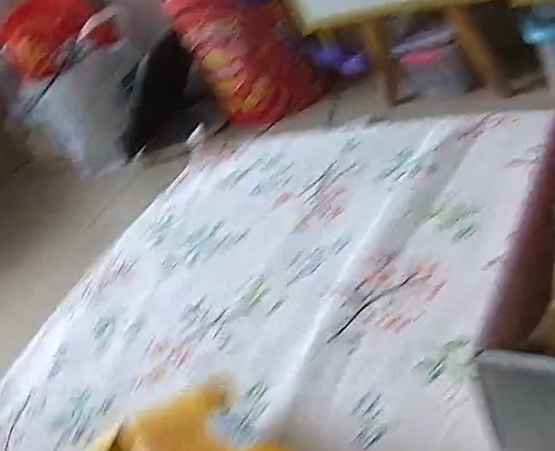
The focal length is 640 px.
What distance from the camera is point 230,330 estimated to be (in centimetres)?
30.9

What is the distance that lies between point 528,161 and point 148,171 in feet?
4.250

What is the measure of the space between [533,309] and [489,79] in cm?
98.0

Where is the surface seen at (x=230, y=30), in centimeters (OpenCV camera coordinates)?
(-9.4, -41.4, 129.2)

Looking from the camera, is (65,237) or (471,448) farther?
(65,237)

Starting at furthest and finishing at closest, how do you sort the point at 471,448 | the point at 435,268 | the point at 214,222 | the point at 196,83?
1. the point at 196,83
2. the point at 214,222
3. the point at 435,268
4. the point at 471,448

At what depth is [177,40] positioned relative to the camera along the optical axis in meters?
1.460

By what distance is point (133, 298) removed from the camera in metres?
0.376

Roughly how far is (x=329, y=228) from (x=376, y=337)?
0.095m

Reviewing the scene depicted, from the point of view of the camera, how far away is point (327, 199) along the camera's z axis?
368 millimetres

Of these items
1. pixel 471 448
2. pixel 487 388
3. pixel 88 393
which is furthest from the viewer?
pixel 88 393

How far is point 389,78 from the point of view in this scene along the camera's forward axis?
1.182 m

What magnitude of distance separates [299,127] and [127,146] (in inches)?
18.07

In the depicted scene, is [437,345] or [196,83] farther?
[196,83]

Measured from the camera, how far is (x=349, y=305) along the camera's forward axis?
286mm

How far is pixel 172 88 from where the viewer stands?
1593 millimetres

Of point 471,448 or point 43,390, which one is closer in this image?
point 471,448

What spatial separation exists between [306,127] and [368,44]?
22.6 centimetres

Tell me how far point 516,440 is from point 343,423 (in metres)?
0.073

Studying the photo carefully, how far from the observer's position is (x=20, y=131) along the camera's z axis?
1.916m

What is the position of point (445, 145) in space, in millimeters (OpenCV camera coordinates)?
(96, -49, 361)

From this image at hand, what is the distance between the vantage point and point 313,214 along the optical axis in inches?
14.22

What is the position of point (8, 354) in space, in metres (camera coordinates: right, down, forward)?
(-0.534, 0.239, 1.166)
